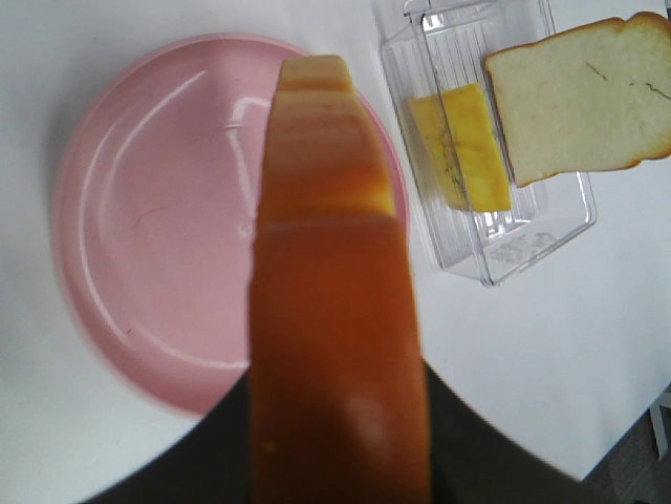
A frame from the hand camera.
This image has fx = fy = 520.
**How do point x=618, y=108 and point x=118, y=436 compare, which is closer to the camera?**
Point x=118, y=436.

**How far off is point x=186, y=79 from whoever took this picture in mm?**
Approximately 281 millimetres.

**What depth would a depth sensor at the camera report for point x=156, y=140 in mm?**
Approximately 279 millimetres.

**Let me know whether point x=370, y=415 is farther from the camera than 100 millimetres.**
No.

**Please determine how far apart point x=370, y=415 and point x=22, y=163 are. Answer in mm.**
Approximately 256 millimetres.

